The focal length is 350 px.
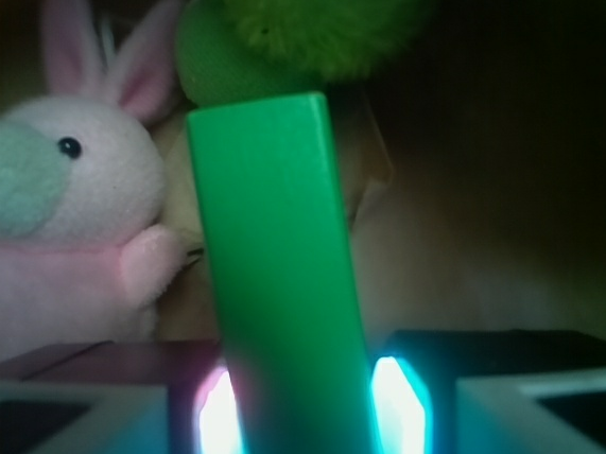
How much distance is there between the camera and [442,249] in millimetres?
107

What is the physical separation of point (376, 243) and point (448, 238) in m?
0.022

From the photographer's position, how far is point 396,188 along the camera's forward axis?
0.107 m

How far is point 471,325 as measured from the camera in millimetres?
107

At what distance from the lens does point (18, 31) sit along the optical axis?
0.095 m

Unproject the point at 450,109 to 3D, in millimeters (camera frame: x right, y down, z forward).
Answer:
(44, -35, 104)

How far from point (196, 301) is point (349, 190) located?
55 millimetres

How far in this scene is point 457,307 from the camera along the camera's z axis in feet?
0.353

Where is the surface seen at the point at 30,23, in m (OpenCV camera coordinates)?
(-0.081, -0.061, 0.095)

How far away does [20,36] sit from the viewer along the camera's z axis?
0.311ft

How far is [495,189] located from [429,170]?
20mm

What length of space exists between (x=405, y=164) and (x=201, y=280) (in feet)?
0.227

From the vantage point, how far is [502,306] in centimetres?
10.6

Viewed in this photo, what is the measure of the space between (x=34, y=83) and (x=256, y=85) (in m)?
0.072

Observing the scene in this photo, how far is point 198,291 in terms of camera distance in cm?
9.8

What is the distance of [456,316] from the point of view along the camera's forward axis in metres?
0.107

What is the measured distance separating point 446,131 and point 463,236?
0.032 m

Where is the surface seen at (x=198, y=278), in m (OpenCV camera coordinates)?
(-0.029, 0.015, 0.098)
